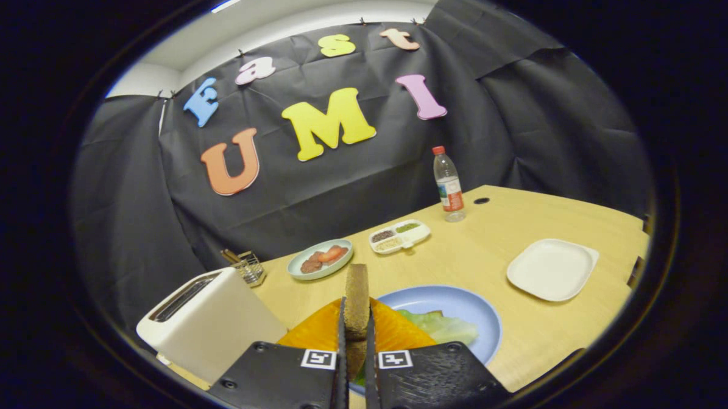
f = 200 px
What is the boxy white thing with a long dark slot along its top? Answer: It looks like a toaster.
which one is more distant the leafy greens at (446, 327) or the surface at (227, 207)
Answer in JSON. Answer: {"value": "surface at (227, 207)"}
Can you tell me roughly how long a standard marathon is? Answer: About 42 kilometres
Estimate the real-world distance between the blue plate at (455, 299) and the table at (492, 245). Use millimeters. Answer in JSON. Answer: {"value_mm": 200}
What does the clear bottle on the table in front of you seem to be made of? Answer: Clear plastic
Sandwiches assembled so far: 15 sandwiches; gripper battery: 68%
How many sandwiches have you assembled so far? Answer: 15 sandwiches
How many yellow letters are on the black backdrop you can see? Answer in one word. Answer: Two
